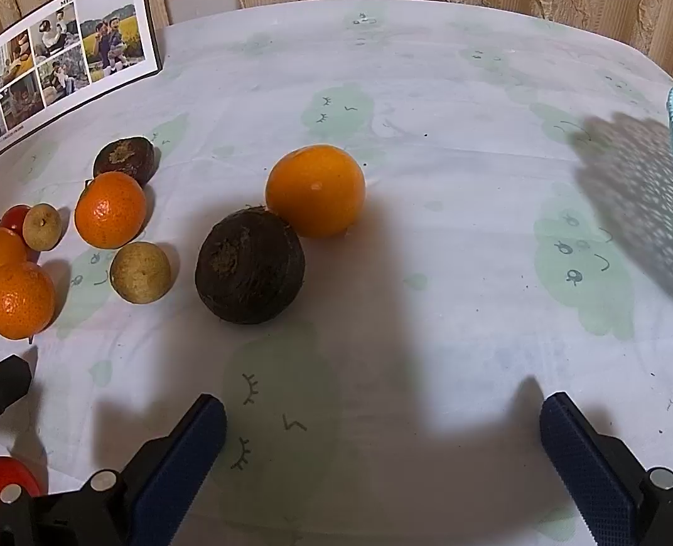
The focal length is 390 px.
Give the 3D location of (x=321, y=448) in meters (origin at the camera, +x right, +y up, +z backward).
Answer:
(-0.005, -0.052, -0.107)

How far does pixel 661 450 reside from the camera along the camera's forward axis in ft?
0.280

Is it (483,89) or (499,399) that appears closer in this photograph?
(499,399)

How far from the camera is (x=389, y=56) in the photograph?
0.932ft

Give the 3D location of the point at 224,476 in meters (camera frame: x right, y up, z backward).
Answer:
(-0.036, -0.062, -0.104)

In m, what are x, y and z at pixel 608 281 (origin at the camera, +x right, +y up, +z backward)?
(0.110, -0.002, -0.130)

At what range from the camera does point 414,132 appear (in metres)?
0.204

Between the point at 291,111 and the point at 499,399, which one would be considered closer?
the point at 499,399

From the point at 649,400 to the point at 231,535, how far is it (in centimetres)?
14.6

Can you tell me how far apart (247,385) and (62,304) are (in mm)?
114

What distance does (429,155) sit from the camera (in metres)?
0.189

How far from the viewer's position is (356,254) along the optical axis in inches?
5.96

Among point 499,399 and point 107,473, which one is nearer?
point 107,473

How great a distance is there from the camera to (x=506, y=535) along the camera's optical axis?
0.270 feet

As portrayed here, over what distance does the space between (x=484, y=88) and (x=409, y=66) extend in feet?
0.214

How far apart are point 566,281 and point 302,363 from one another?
0.105 metres

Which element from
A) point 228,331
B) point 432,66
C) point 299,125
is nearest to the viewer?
point 228,331

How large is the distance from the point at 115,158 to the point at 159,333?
0.397 feet

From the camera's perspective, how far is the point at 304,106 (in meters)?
0.237

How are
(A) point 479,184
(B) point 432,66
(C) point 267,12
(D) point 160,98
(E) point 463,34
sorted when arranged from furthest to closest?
(C) point 267,12 > (E) point 463,34 > (D) point 160,98 > (B) point 432,66 > (A) point 479,184

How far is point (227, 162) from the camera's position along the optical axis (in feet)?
0.670

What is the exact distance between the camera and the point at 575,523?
0.079 m

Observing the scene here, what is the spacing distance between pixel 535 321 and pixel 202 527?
13.1 centimetres
